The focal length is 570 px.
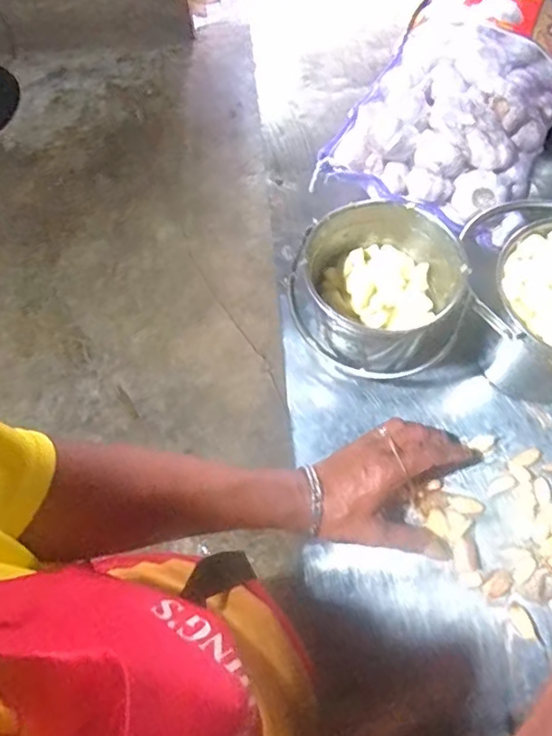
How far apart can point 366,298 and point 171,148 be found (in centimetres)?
145.7

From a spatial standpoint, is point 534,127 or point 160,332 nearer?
point 534,127

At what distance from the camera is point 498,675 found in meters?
0.49

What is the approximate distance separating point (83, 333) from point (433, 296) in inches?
44.23

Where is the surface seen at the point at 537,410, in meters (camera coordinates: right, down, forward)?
(0.252, 0.038, 0.566)

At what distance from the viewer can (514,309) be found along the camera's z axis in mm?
467

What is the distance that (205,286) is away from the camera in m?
1.57

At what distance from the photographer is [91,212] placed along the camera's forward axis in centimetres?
161.3

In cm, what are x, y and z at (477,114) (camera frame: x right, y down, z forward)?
(20.4, -25.7, 55.7)

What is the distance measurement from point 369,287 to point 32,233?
1339mm

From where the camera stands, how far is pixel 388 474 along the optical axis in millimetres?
493

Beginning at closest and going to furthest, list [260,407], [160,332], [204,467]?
[204,467] → [260,407] → [160,332]

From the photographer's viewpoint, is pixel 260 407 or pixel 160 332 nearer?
pixel 260 407

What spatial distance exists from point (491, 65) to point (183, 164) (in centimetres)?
132.2

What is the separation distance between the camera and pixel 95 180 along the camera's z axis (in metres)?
1.67

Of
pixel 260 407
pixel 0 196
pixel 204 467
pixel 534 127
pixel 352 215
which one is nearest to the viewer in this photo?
pixel 204 467

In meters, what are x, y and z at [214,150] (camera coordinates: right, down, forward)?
(-0.197, -0.696, 1.761)

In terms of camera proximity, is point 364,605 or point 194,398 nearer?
point 364,605

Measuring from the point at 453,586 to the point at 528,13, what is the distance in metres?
0.59

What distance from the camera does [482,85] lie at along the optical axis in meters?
0.56

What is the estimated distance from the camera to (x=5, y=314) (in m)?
1.49

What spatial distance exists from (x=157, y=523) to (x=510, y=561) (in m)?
0.30

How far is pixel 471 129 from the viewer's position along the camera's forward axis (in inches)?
21.76
